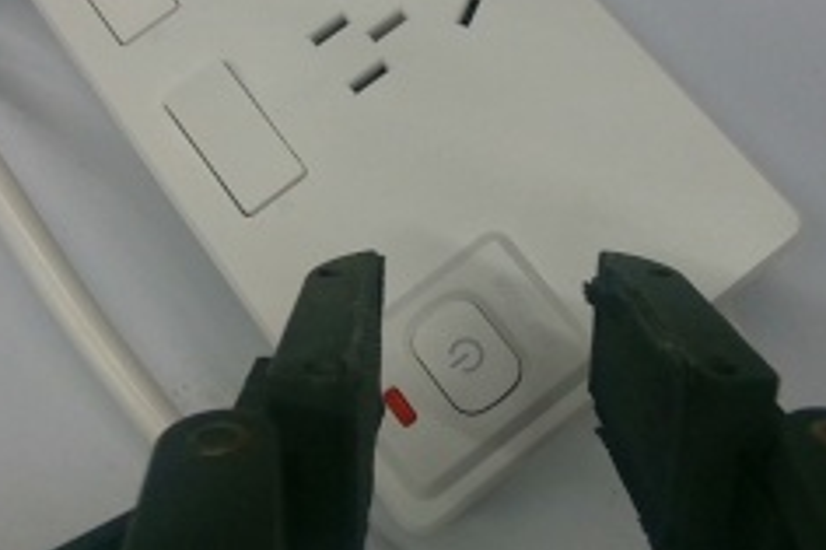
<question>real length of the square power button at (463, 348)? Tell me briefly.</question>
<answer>The span of the square power button at (463, 348) along its longest direction is 18 millimeters.</answer>
